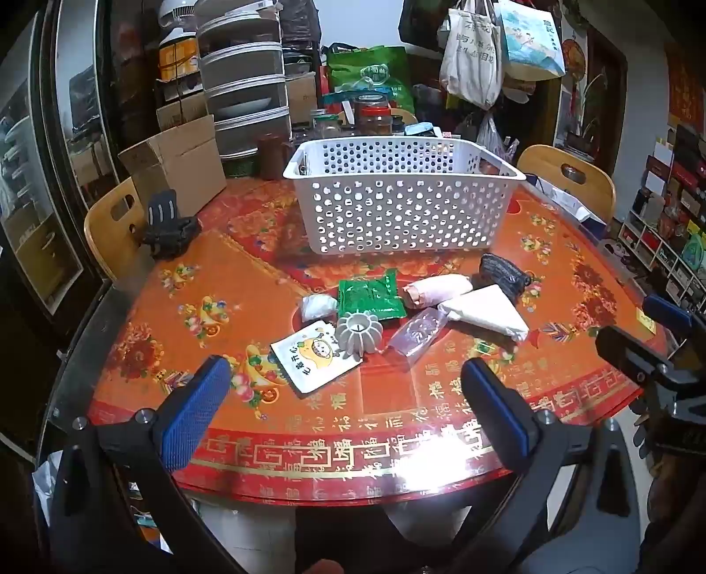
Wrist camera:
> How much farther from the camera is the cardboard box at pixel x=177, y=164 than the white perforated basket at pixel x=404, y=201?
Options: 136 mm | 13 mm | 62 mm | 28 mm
136 mm
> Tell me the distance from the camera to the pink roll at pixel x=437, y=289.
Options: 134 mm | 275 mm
275 mm
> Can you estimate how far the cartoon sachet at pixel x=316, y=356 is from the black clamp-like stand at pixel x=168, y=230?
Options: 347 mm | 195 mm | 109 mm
347 mm
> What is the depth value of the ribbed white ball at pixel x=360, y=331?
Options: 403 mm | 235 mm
235 mm
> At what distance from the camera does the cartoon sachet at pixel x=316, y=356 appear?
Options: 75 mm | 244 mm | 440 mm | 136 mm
244 mm
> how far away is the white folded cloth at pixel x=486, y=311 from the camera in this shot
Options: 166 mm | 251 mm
251 mm
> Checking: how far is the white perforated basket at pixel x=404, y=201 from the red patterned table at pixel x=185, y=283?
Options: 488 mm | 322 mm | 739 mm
322 mm
